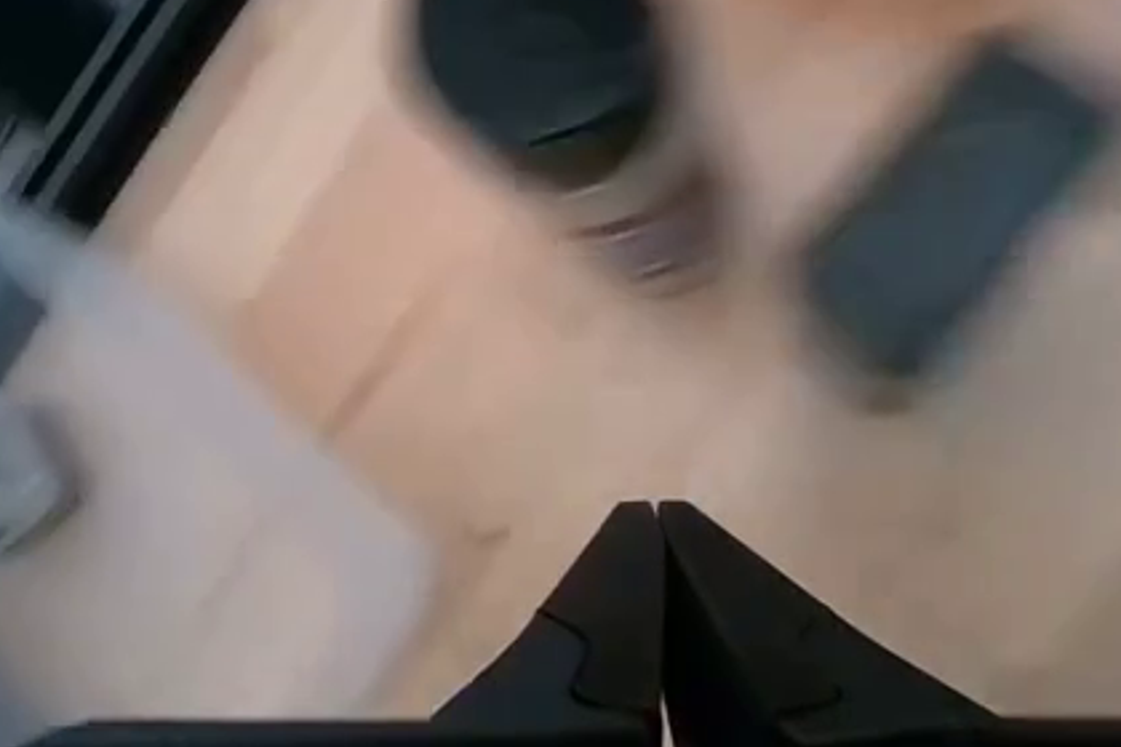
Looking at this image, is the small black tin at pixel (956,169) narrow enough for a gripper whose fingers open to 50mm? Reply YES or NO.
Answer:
YES
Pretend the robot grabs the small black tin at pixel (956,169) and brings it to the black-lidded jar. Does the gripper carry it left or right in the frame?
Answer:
left
